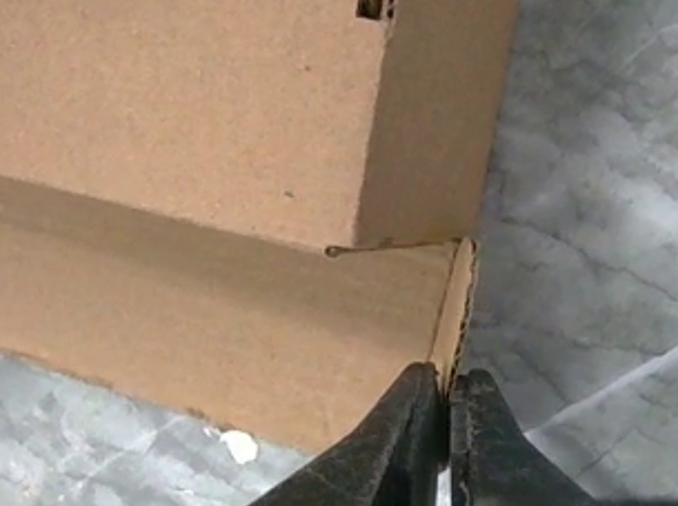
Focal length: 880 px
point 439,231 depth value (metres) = 0.143
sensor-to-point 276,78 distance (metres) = 0.119
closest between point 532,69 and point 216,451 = point 532,69
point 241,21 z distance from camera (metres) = 0.121
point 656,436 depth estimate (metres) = 0.149
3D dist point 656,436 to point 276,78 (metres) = 0.091
